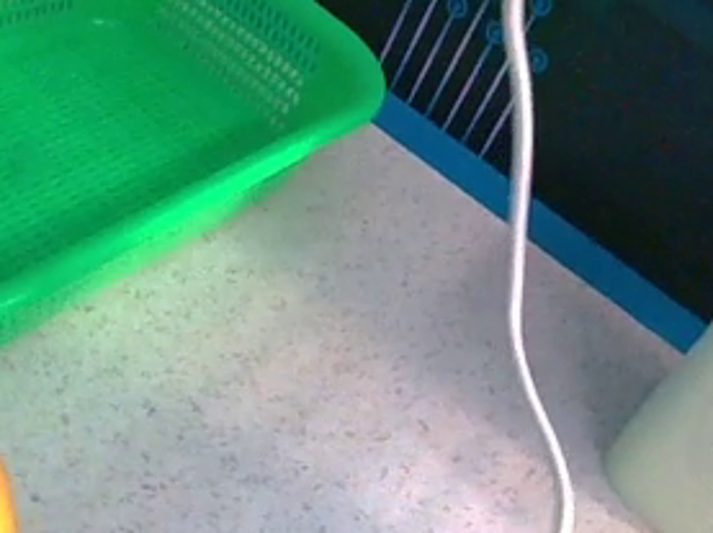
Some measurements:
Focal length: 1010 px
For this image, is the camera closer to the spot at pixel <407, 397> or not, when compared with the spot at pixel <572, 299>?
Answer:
Yes.
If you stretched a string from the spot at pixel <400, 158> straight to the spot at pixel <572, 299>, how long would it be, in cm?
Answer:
15.9 cm.
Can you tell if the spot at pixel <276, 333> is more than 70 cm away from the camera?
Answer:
No.
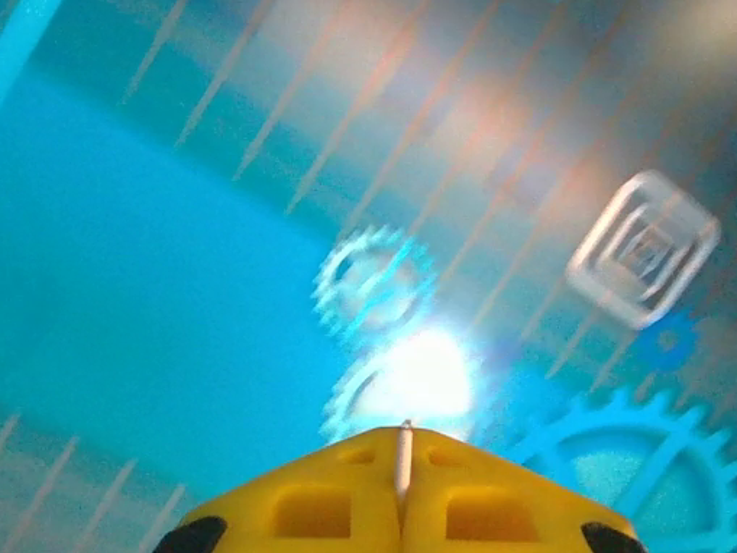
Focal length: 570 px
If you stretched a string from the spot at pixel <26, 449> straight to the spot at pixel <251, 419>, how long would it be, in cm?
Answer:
14.0 cm.
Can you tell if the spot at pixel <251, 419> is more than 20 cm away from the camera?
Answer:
Yes.
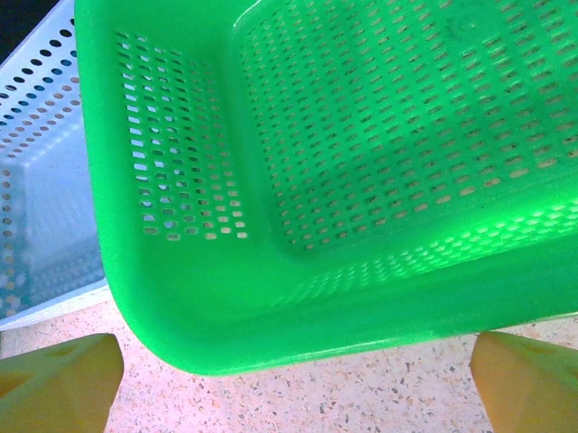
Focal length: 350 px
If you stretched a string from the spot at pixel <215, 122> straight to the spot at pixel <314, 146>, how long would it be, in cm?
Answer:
7.0 cm.
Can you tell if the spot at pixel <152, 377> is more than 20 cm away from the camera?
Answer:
Yes.
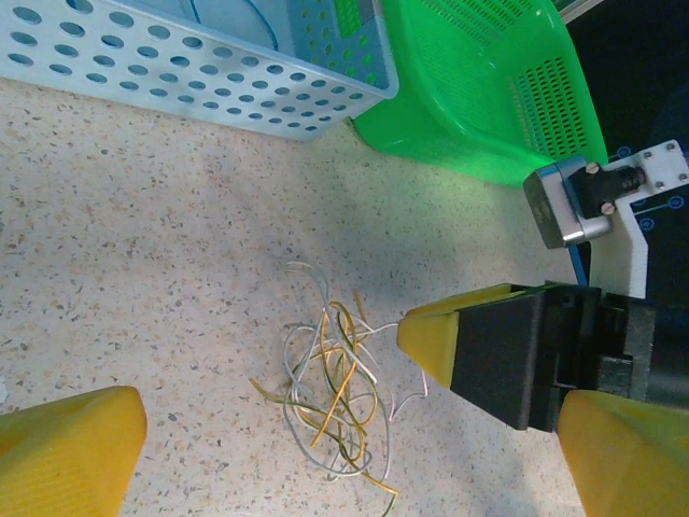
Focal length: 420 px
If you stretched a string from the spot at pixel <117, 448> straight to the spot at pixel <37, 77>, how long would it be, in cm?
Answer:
19.6 cm.
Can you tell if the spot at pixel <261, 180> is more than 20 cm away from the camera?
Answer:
Yes.
